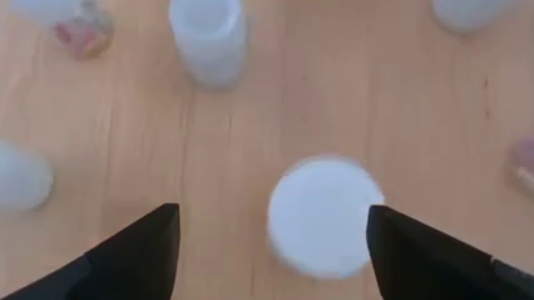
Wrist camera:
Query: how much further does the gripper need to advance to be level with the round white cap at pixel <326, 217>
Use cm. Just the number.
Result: 3.9
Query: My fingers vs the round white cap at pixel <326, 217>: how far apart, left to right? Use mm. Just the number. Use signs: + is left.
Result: -22
